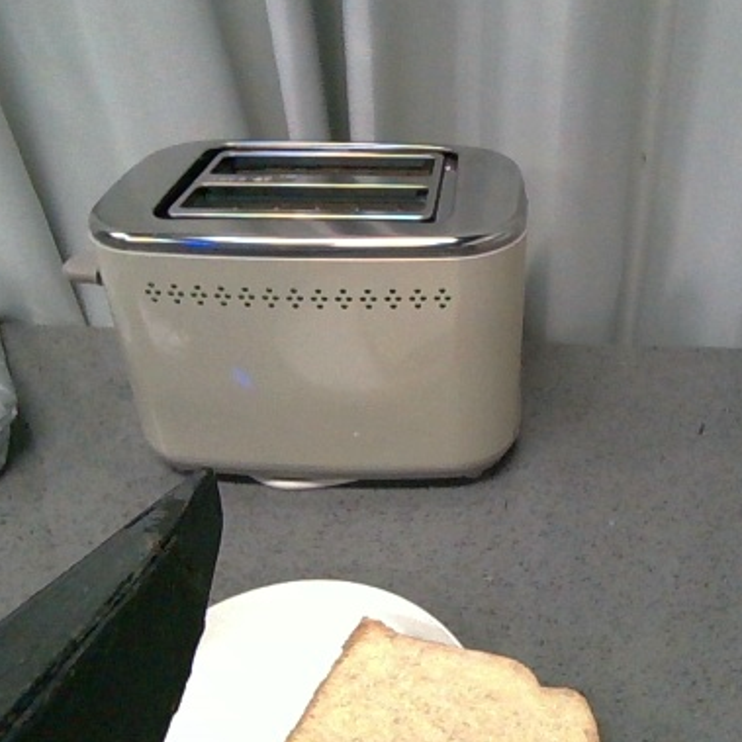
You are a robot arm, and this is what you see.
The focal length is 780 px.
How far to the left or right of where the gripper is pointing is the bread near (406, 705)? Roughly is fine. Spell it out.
left: three centimetres
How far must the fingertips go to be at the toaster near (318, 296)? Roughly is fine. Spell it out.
thirty-four centimetres
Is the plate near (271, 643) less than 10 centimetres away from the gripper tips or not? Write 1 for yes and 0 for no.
0
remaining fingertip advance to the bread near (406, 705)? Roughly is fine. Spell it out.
fourteen centimetres
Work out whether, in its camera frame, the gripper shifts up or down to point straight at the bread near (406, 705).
down
